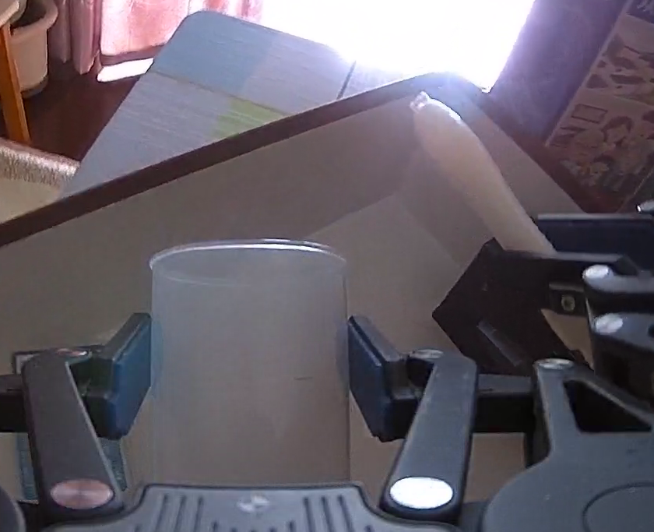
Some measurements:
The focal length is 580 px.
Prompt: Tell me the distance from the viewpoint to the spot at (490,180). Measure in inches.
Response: 7.7 in from the camera.

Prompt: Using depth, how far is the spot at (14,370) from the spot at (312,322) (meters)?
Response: I get 0.197 m.

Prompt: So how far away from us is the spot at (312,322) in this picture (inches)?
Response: 5.3 in, roughly.

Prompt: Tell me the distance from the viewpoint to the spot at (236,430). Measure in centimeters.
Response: 12.4 cm from the camera.

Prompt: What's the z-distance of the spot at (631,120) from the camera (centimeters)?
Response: It's about 35.9 cm away.

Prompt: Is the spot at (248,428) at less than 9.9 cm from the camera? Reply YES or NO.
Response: NO.

